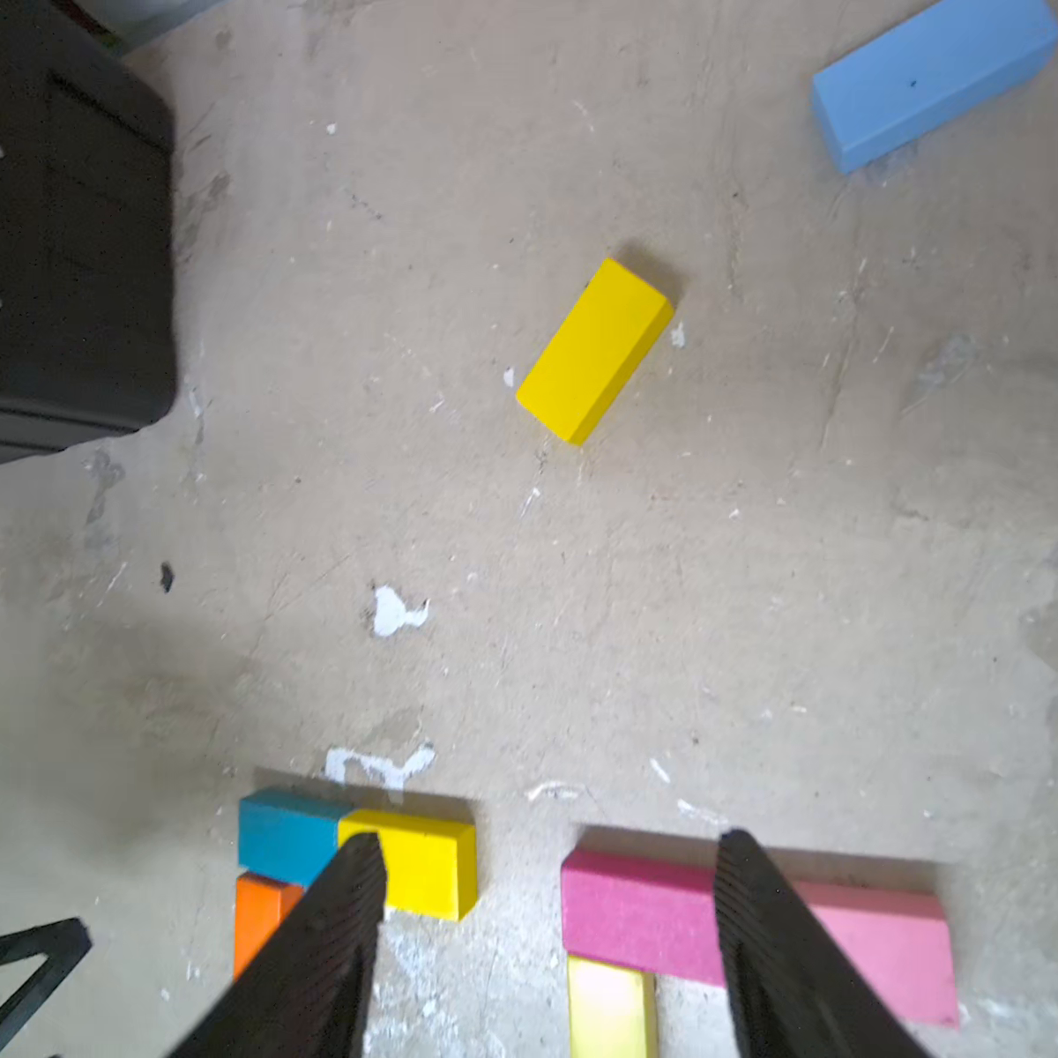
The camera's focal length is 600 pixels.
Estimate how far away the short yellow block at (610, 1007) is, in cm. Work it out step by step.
Actual size ≈ 3.1 cm
Edges: (569, 1007), (655, 1007)
Size in the image = 655 − 569 = 86 px
Depth = focal length × actual size / size in the image = 600 × 3.1 / 86 = 21.6 cm
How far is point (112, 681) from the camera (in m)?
0.34
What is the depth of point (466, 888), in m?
0.24
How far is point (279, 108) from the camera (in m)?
0.32
